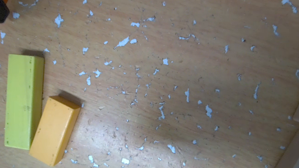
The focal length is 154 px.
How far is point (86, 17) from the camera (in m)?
0.16
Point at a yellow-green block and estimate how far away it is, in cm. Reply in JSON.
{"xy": [24, 101], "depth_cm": 15.4}
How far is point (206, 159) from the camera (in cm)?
15.0
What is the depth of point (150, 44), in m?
0.15
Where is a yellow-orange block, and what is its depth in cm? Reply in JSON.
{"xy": [55, 130], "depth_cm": 15.1}
